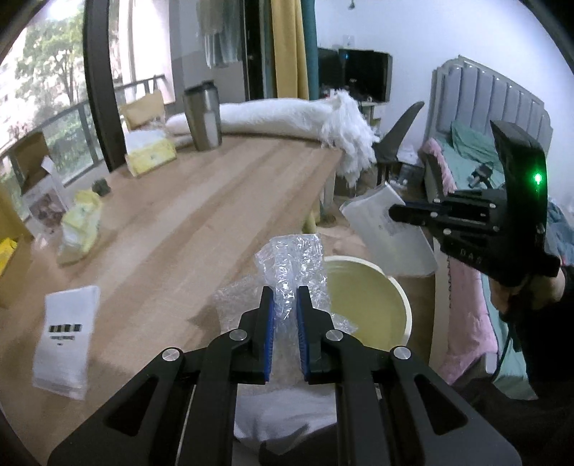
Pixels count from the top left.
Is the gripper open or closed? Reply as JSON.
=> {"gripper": "open"}
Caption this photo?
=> A black gripper reaches over a bin beside a long wooden table in a bright room.
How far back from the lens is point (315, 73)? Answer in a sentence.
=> It's roughly 35.1 in from the lens.
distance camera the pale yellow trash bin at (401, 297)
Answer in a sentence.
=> It's roughly 13.1 in from the lens.
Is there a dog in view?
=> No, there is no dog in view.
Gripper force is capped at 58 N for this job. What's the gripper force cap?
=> The gripper force is capped at 58 N.
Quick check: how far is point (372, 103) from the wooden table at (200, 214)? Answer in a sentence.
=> It's about 61.1 in.
